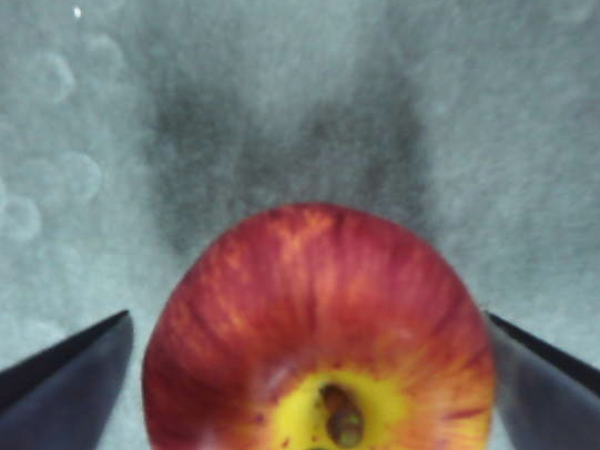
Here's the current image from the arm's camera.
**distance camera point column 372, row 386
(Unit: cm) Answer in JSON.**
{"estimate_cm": 9.4}

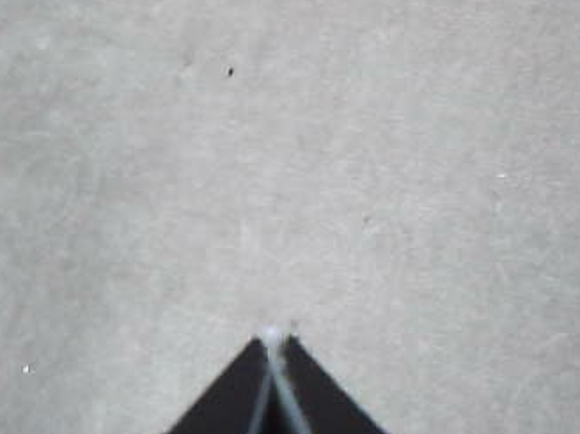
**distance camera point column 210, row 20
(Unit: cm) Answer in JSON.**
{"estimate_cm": 40.9}

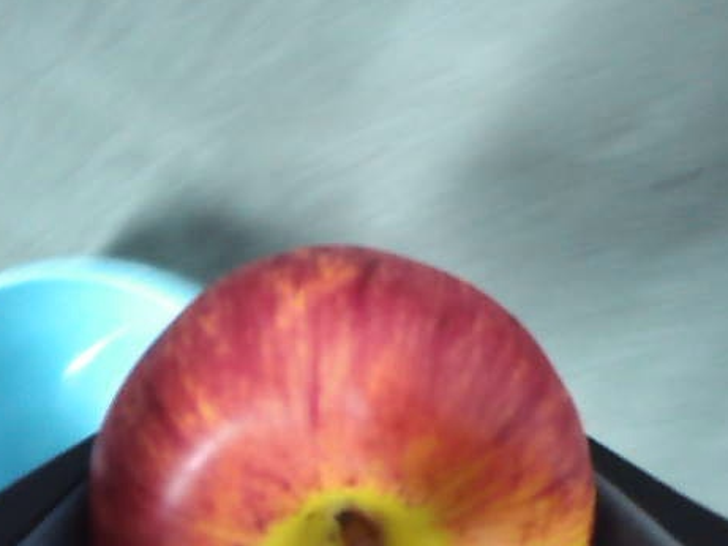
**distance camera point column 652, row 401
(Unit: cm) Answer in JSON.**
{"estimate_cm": 23.7}

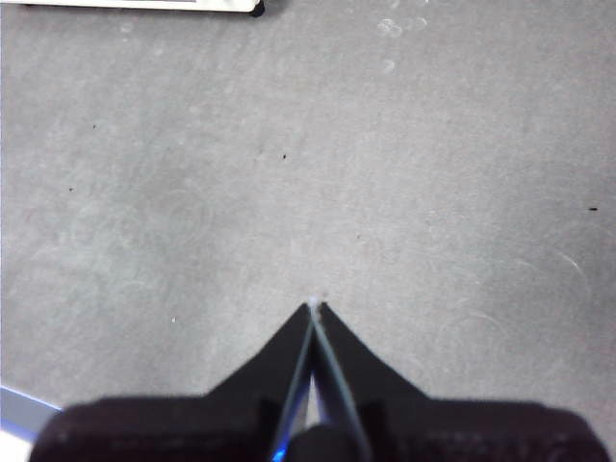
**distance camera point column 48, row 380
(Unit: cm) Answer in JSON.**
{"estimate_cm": 36.4}

